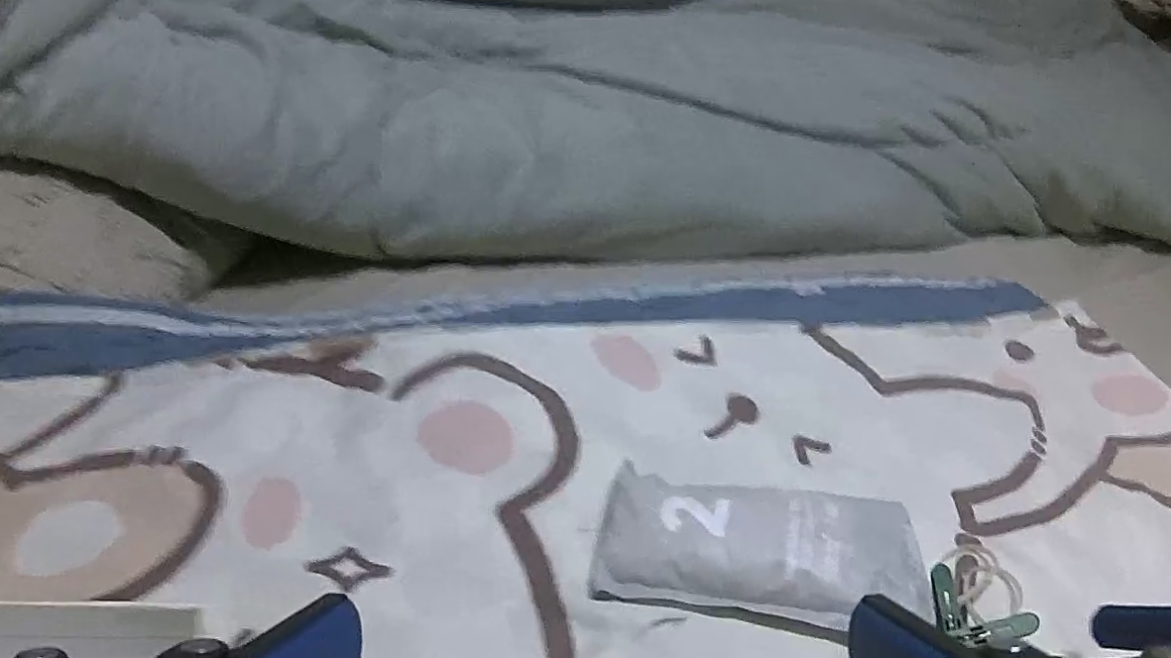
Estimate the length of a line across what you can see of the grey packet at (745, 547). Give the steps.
Physical size ≈ 14.5 cm
Opposite edges: (601, 528), (928, 573)
Size in pixels = √((928 − 601)² + (573 − 528)²) = 330 px
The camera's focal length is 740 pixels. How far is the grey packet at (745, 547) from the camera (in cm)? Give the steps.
Distance from the camera = focal length × physical size ÷ size in pixels = 740 × 14.5 ÷ 330 = 32.5 cm
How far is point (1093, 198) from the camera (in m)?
0.705
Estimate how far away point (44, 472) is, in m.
0.316
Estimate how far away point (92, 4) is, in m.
0.394
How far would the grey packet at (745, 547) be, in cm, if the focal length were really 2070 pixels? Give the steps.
Distance from the camera = focal length × physical size ÷ size in pixels = 2070 × 14.5 ÷ 330 = 91.0 cm
